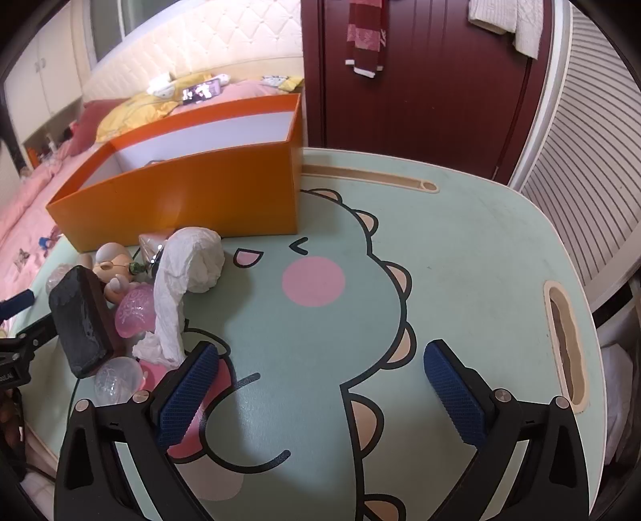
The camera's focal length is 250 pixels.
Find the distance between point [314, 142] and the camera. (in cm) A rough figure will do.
87 cm
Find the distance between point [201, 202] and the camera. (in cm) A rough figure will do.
13 cm
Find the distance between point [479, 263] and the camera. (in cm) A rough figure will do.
15 cm
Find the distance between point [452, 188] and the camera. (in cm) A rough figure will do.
20 cm
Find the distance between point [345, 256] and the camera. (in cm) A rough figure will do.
16 cm
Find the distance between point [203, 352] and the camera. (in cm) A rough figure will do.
10 cm
